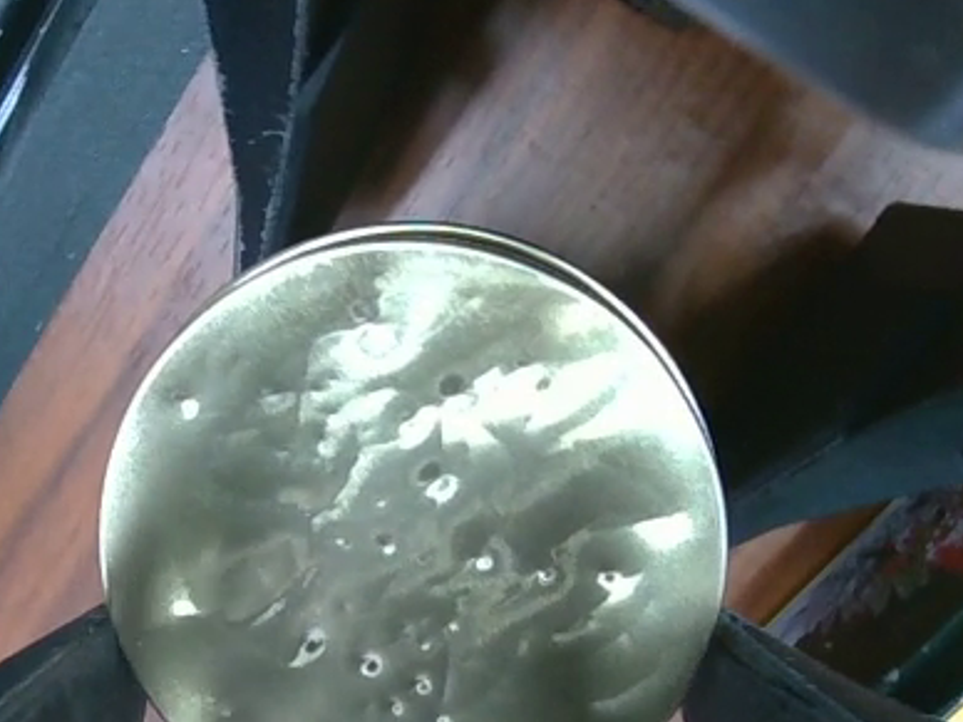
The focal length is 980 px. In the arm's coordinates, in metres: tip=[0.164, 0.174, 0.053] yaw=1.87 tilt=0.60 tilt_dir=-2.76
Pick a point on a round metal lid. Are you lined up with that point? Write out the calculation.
Round metal lid: at (413, 507)
Going straight down, the gripper lands at: (410, 621)
Offset right in the picture ≈ 0.001 m
Offset up in the picture ≈ 0.024 m
Picture right, in the arm's axes = (cos(yaw), sin(yaw)) = (cos(1.87), sin(1.87)) = (-0.295, 0.956)
Picture up, in the arm's axes = (-sin(yaw), cos(yaw)) = (-0.956, -0.295)
Move = offset right × picture right + offset up × picture up = 0.001 × (-0.295, 0.956) + 0.024 × (-0.956, -0.295) = (-0.023, -0.006) m
New position = tip + move = (0.164, 0.174) + (-0.023, -0.006) = (0.141, 0.168) m
Distance to move = √((-0.023)² + (-0.006)²) = 0.024 m
Lined up (within 0.02 m)? 0.024 ≥ 0.02, so no
